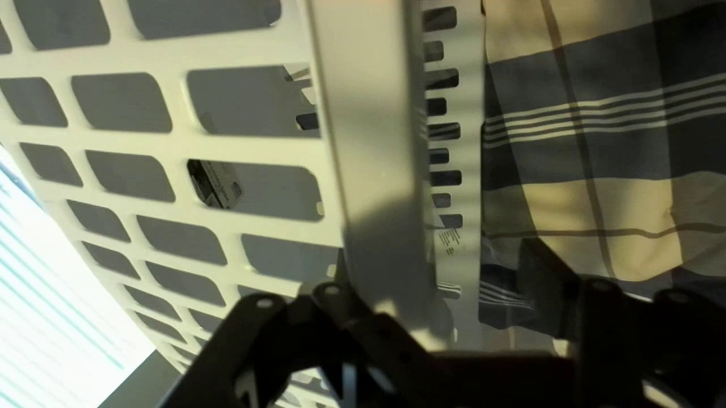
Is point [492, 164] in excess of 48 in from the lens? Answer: No.
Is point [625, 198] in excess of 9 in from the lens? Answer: Yes.
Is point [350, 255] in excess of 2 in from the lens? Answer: Yes.
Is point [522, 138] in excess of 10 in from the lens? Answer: Yes.
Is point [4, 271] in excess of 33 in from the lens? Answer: Yes.
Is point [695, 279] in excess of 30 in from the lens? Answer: No.
